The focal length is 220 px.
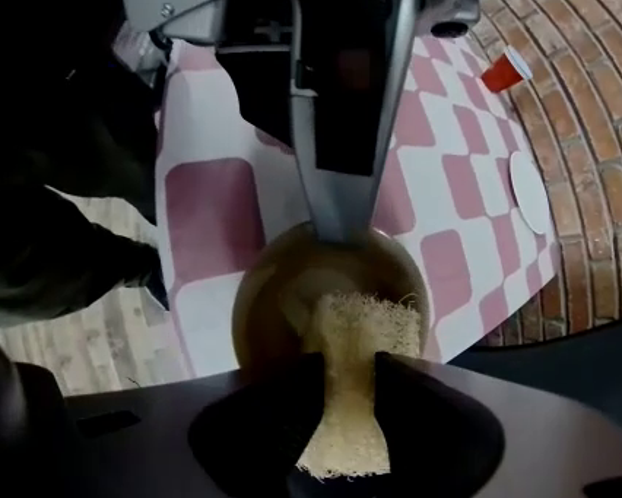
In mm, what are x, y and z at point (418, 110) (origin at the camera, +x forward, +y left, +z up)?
(222, -126, 172)

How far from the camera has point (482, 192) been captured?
0.233 m

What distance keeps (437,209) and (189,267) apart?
231 millimetres

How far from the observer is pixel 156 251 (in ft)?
2.639

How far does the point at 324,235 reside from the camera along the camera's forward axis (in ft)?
0.358

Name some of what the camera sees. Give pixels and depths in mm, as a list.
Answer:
- yellow scrubbing sponge [349,349]: 111 mm
- bowl [281,284]: 121 mm

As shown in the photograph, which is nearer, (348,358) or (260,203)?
(348,358)

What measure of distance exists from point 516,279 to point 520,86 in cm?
43.5

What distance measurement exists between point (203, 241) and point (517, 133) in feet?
1.843

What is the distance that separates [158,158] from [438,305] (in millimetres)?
275

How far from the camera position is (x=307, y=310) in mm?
123

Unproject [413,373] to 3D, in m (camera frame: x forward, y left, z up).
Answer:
(0.073, -0.038, -0.049)

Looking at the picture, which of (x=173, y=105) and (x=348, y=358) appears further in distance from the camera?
(x=173, y=105)

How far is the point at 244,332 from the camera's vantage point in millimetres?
118

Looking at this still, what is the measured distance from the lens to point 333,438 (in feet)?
0.287

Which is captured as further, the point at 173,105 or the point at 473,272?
the point at 473,272

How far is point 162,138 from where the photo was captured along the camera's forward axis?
0.494 feet

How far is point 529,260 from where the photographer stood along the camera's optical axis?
248 millimetres
